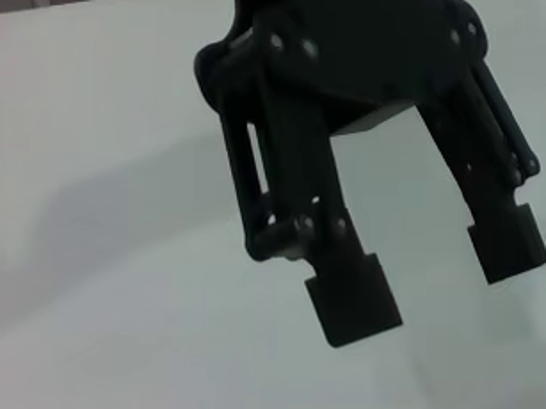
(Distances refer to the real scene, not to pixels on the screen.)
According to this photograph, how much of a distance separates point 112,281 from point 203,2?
251mm

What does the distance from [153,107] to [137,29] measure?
0.086m

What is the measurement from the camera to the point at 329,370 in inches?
16.47

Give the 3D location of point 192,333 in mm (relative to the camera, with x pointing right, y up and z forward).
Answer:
(-32, -52, 442)

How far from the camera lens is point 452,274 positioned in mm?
455

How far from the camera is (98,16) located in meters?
0.660

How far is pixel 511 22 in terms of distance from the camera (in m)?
0.623

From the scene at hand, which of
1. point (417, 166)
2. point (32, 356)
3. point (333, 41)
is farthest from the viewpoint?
point (417, 166)

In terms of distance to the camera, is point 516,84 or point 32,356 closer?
point 32,356

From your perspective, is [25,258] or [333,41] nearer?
[333,41]

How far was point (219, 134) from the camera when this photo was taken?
55.4 centimetres

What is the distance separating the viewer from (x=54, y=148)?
55.4cm

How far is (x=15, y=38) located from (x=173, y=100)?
0.394 feet

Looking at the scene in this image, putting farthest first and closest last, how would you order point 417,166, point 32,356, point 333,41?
point 417,166 > point 32,356 > point 333,41

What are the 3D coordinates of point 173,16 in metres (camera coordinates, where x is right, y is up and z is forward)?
(-0.058, 0.111, 0.655)

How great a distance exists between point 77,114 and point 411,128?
0.173 meters

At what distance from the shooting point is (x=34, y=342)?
0.446 meters

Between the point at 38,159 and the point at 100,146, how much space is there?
0.098ft

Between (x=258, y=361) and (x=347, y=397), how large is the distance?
0.040 metres

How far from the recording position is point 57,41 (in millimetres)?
640

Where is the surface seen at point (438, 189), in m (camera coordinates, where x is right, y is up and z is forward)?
(0.078, 0.007, 0.503)

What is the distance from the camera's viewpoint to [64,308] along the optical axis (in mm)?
460

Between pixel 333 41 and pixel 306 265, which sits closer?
pixel 333 41
